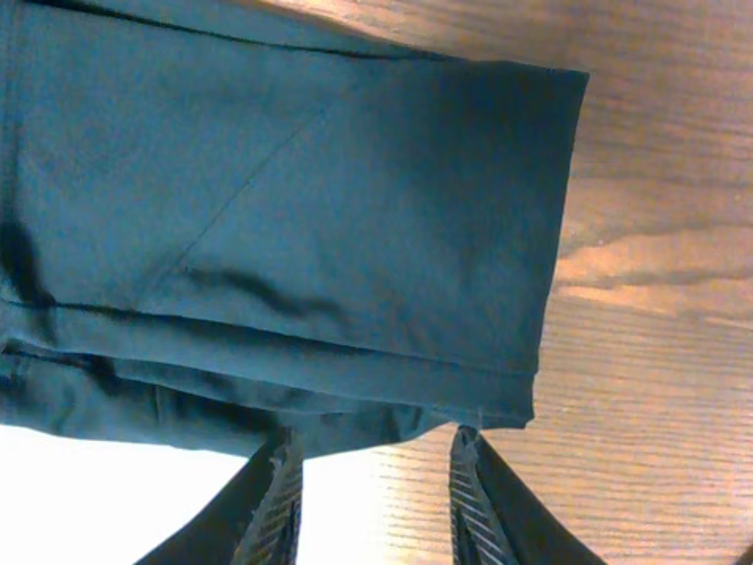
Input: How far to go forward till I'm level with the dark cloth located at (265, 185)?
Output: 5.4 inches
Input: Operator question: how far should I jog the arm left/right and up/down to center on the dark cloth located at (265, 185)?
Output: 1.9 inches left, then 0.7 inches up
